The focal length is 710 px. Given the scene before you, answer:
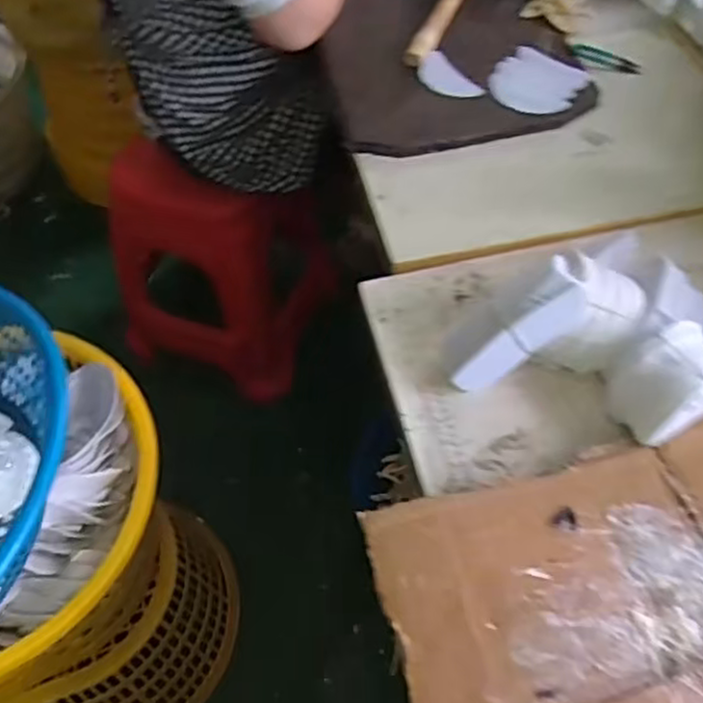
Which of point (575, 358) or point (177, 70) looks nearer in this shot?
point (575, 358)

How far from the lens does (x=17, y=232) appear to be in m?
1.714

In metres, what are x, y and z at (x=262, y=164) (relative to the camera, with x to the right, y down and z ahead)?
(-0.145, -0.305, 1.162)

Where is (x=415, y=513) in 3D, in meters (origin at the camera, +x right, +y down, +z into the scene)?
(0.057, 0.143, 0.630)

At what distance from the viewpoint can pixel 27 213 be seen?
1.793 metres

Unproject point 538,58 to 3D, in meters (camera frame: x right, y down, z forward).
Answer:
(0.257, -0.402, 0.979)

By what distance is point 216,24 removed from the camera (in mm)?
1016

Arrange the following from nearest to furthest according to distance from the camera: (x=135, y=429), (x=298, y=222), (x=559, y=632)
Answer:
1. (x=559, y=632)
2. (x=135, y=429)
3. (x=298, y=222)

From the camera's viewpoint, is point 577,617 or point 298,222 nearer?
point 577,617

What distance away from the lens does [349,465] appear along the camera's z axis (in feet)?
4.604

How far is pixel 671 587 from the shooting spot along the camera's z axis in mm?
577

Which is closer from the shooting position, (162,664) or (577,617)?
(577,617)

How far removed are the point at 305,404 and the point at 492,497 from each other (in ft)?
2.772

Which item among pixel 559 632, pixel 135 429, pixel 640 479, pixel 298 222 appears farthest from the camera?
pixel 298 222

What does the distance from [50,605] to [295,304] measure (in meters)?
0.761

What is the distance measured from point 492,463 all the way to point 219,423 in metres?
0.871

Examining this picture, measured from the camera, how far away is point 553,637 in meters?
0.562

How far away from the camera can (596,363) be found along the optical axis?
2.286ft

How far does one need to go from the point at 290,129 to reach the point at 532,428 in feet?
2.186

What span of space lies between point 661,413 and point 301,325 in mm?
910

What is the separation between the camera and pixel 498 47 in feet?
3.264

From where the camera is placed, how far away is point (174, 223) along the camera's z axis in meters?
1.322

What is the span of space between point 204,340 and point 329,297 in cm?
26.9
